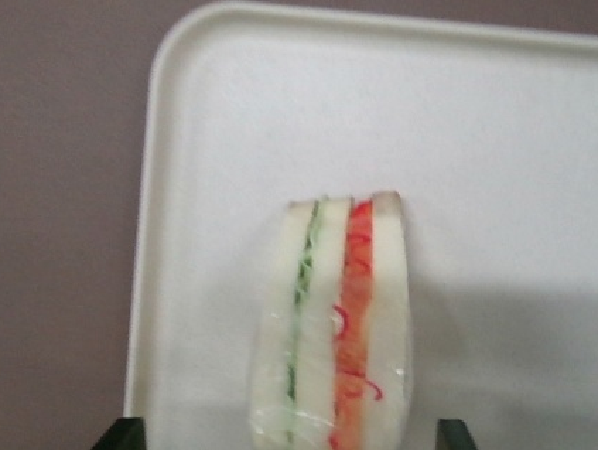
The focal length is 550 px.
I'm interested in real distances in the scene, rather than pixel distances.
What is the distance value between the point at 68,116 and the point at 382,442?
19.0cm

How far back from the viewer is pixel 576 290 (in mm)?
212

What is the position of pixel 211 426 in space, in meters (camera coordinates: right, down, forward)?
(-0.039, 0.089, 0.240)

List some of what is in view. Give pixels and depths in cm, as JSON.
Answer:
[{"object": "sandwich", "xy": [332, 378], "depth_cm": 16.5}, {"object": "tray", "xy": [557, 191], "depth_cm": 21.2}]

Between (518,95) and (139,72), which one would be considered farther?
(139,72)

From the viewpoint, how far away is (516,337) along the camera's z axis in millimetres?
217

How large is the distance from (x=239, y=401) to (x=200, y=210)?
0.08m

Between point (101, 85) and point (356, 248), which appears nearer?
point (356, 248)

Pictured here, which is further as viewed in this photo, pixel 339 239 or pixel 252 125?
pixel 252 125

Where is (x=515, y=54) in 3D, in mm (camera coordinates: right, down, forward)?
(85, -66, 212)

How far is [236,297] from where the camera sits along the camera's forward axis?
9.26 inches

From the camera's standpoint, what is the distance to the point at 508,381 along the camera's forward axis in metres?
0.22

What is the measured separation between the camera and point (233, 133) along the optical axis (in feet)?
0.76

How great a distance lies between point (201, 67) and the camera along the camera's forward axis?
0.760ft

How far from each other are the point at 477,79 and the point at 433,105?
0.064 feet

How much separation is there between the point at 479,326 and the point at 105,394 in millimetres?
170

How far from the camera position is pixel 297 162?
228 millimetres

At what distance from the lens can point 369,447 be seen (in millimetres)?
151
